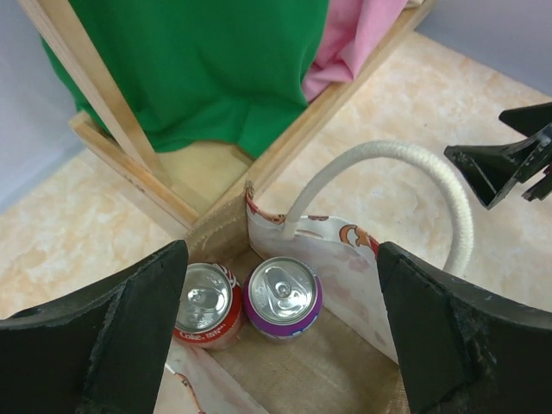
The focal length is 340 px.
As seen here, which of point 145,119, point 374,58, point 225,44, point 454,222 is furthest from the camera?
point 374,58

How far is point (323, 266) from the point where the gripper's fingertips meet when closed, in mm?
179

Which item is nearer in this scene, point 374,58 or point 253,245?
point 253,245

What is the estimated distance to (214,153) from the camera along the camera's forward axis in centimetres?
44.9

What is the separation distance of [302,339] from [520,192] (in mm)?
338

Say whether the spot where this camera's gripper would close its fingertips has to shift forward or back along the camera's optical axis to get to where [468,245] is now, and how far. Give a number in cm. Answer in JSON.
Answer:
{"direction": "forward", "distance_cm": 1.9}

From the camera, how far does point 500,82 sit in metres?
0.518

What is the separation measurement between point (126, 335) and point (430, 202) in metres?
0.410

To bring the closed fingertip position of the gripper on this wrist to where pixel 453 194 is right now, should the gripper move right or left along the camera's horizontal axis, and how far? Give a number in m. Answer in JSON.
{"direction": "right", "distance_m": 0.079}

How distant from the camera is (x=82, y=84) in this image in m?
0.282

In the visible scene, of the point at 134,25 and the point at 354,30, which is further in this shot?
the point at 354,30

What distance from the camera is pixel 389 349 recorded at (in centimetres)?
31.2

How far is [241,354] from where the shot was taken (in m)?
0.345

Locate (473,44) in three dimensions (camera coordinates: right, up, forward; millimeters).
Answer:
(341, 289, 590)

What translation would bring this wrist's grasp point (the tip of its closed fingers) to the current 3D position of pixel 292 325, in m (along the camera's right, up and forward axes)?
(0.008, -0.071, 0.107)

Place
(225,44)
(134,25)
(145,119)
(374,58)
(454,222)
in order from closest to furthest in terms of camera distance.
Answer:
(454,222) < (134,25) < (225,44) < (145,119) < (374,58)

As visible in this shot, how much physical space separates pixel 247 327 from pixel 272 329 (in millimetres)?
110

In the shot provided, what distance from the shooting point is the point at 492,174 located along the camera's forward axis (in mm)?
326

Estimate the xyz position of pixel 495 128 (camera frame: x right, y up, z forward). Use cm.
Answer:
(30.9, 11.4, 47.9)

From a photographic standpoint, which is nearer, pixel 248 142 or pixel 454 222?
pixel 454 222

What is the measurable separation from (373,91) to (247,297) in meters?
0.383

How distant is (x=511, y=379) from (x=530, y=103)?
0.579 m

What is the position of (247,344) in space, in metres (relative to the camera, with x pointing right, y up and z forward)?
(-0.035, -0.143, 0.350)

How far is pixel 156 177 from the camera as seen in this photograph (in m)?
0.388

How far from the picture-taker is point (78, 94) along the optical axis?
385 mm

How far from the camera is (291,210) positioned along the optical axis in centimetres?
23.9

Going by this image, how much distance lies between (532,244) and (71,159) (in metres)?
0.600
